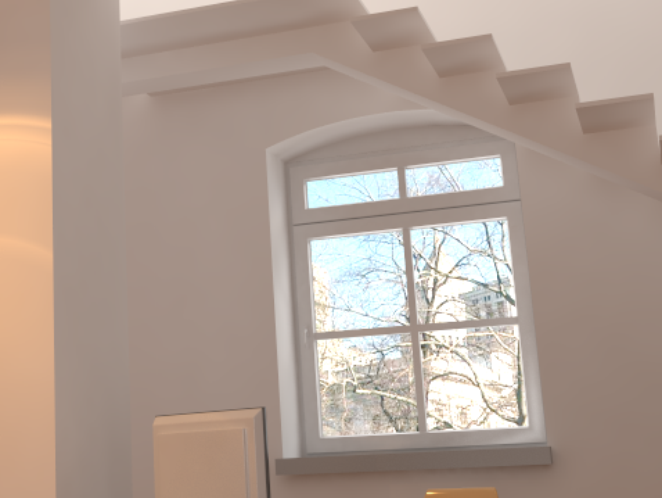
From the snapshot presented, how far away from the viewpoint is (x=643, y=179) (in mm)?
5406

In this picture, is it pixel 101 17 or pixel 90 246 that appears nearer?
pixel 90 246

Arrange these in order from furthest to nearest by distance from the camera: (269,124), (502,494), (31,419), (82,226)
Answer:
(269,124) → (502,494) → (82,226) → (31,419)

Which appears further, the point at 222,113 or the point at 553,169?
the point at 222,113

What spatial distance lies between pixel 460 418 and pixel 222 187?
8.42 feet

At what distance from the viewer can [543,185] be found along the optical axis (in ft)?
20.3

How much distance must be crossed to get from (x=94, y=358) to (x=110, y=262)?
45 cm

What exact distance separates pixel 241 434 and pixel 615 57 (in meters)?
2.95

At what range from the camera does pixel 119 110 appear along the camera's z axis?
17.9 feet

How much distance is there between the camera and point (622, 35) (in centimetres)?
620

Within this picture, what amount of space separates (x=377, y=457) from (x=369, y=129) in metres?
1.77

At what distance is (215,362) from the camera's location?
21.3ft

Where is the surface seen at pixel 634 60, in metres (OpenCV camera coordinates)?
(1.48, -0.93, 6.16)

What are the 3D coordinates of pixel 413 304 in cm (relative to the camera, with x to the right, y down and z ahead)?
(43, 29, 661)

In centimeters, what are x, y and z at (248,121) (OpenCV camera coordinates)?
(-45, -69, 664)

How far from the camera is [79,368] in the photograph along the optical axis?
15.8 ft

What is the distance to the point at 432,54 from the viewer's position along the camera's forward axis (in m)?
5.36

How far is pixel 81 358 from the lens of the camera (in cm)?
485

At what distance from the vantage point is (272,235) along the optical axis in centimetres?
654

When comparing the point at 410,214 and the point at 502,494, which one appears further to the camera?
the point at 410,214

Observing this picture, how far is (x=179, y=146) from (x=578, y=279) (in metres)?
2.23

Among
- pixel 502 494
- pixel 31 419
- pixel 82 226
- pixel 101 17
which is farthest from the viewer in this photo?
pixel 502 494

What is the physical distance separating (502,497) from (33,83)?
2951 mm
